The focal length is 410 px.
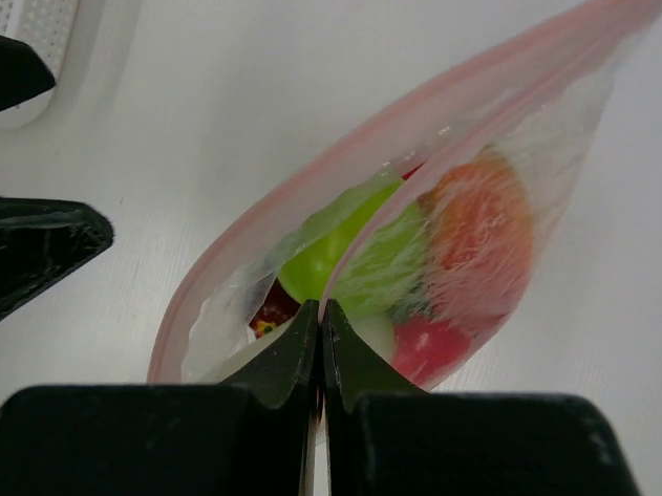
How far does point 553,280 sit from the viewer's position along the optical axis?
1.259ft

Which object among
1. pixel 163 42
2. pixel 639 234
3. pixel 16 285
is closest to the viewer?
pixel 16 285

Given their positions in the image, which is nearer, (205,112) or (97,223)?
(97,223)

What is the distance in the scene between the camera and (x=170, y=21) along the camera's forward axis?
418 millimetres

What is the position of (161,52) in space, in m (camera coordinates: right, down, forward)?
(-0.173, -0.199, 0.417)

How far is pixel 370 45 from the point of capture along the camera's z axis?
40.3cm

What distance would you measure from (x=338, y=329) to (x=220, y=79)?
374 millimetres

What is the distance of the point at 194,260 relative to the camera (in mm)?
406

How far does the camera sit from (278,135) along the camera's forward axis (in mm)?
405

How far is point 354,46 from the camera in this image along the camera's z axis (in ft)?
1.327

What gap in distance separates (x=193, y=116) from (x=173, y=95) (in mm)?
31

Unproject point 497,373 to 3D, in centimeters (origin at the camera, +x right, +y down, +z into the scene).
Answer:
(15.7, 11.8, 38.3)

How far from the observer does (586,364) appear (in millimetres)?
379

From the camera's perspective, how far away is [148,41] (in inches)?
16.48

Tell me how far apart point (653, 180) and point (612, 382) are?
0.193m

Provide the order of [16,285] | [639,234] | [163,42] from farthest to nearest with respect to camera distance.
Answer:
[163,42], [639,234], [16,285]

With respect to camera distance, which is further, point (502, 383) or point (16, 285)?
point (502, 383)

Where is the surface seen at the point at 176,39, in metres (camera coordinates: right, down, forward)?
(-0.157, -0.213, 0.417)

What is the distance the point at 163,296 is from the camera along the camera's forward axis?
0.406 metres

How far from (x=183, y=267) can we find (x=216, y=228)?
0.170ft

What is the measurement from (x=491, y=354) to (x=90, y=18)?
526mm

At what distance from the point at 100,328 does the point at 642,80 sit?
0.580 metres
